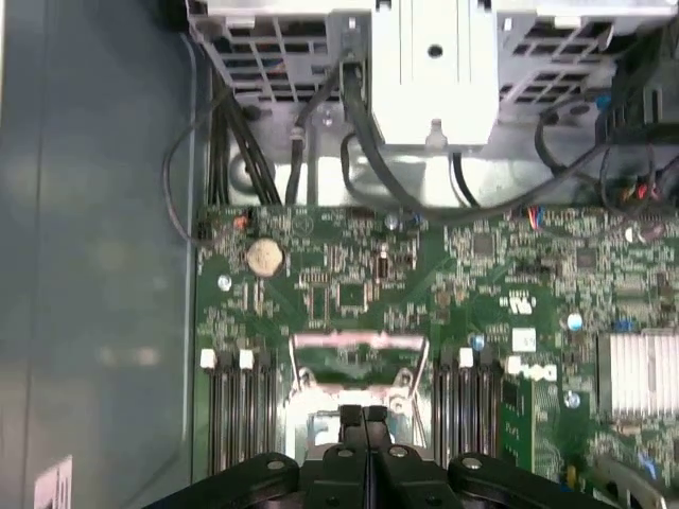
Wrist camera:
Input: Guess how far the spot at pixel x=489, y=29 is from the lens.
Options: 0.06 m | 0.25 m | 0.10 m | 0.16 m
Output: 0.16 m
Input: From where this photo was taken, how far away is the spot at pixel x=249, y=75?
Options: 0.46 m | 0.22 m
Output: 0.22 m
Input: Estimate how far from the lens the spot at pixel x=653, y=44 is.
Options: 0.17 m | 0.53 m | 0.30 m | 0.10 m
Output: 0.17 m
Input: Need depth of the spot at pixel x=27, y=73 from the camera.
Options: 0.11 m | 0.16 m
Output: 0.11 m
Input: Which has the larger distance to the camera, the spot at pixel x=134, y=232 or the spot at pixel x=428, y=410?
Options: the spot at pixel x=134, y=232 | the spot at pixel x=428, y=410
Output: the spot at pixel x=428, y=410
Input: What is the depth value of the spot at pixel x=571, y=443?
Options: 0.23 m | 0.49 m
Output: 0.23 m
